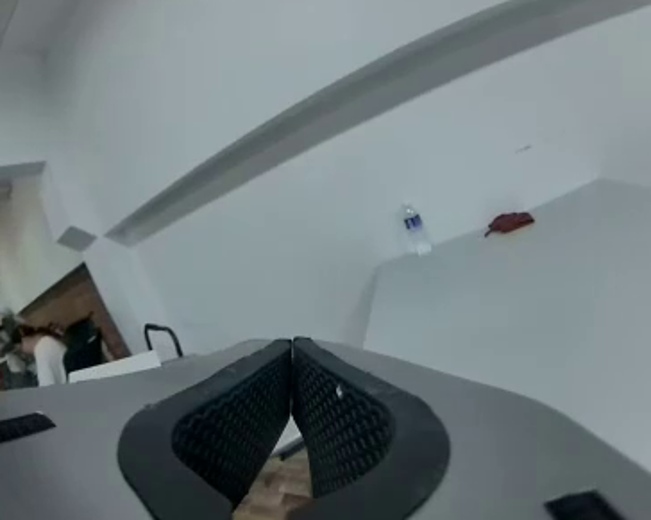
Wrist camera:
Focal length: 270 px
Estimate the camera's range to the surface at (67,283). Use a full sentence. The distance between the camera and the surface at (67,283) comes out to 69.3 inches.
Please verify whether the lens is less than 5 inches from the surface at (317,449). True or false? true
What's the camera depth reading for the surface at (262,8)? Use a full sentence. The distance from the camera to the surface at (262,8) is 25.2 inches.
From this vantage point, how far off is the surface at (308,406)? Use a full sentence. The surface at (308,406) sits 4.0 inches from the camera.
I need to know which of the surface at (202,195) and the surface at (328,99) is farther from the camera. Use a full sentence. From the camera's viewpoint, the farther of the surface at (202,195) and the surface at (328,99) is the surface at (202,195).
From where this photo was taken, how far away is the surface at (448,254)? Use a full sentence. The surface at (448,254) appears at a camera distance of 35.7 inches.
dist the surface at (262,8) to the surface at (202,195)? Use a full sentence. The distance separating the surface at (262,8) and the surface at (202,195) is roughly 31.8 inches.
